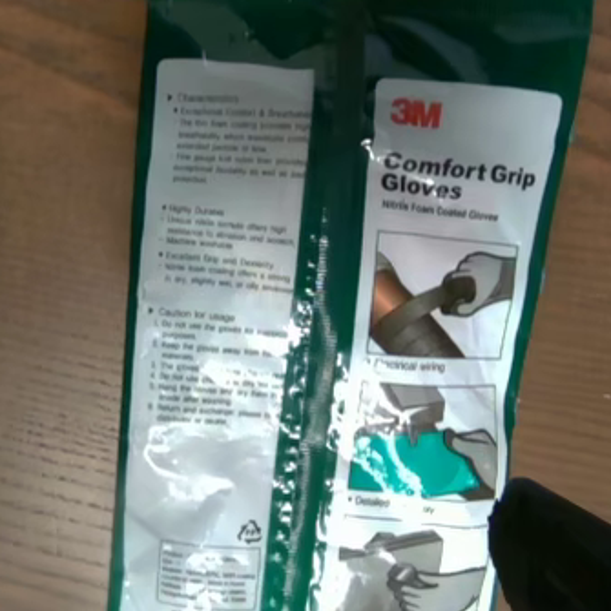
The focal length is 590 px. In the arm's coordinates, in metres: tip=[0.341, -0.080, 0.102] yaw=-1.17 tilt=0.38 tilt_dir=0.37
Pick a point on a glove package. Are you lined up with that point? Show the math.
Glove package: pixel (360, 97)
Where the gripper would land: (214, 380)
Gap right in the picture: about 0.044 m
Gap up in the picture: about 0.090 m
Picture right, in the arm's axes = (cos(yaw), sin(yaw)) = (cos(-1.17), sin(-1.17)) = (0.390, -0.921)
Picture up, in the arm's axes = (-sin(yaw), cos(yaw)) = (0.921, 0.390)
Move = gap right * picture right + gap up * picture up = 0.044 * (0.390, -0.921) + 0.090 * (0.921, 0.390) = (0.100, -0.005) m
Goal = tip + move = (0.341, -0.080) + (0.100, -0.005) = (0.441, -0.085) m
Length of the move = sqrt(0.100^2 + (-0.005)^2) = 0.100 m
Lined up (within 0.02 m)? 0.100 >= 0.02, so no
